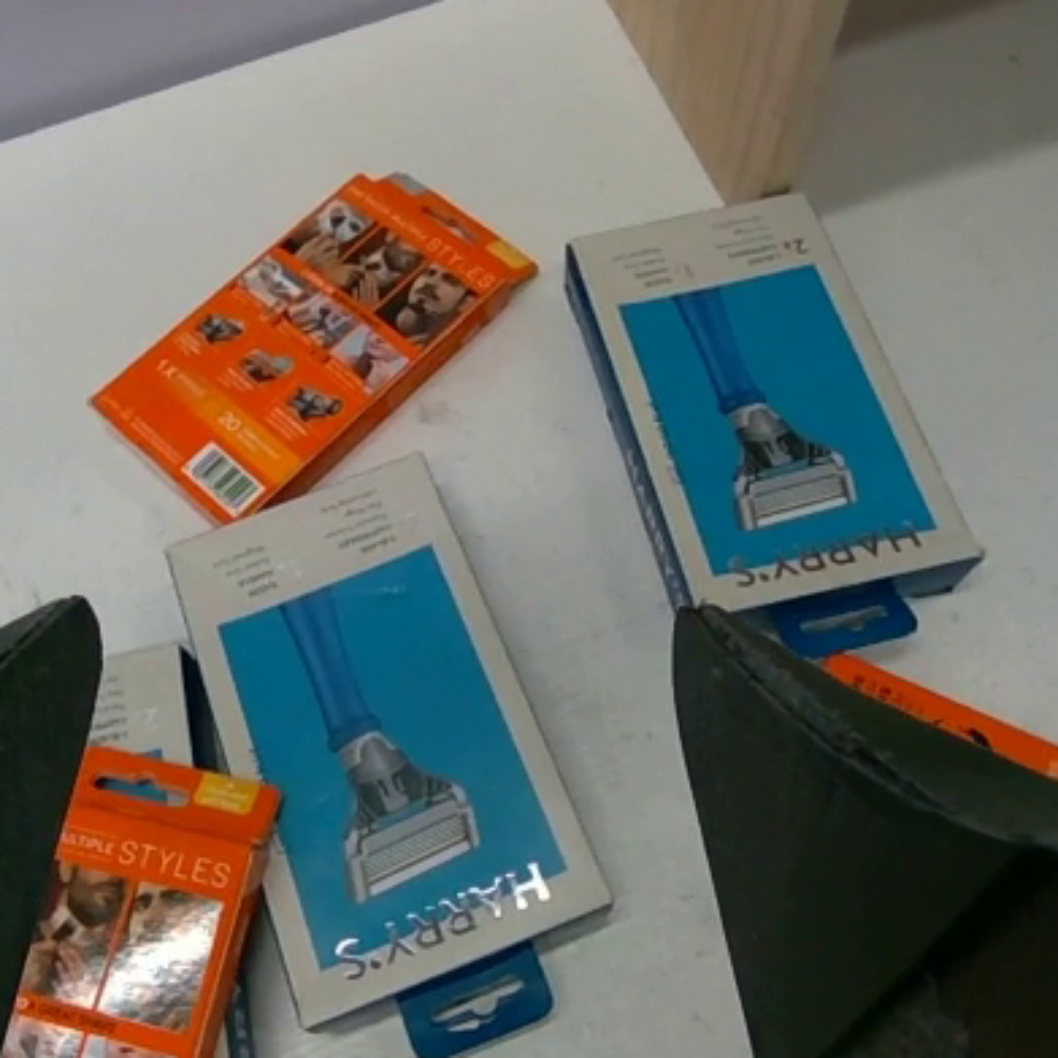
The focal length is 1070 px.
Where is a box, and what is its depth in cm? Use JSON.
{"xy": [361, 683], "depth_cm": 39.7}
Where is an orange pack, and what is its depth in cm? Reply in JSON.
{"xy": [271, 380], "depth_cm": 47.0}
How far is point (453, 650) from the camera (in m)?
0.399
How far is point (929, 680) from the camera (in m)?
0.412
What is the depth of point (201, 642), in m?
0.409
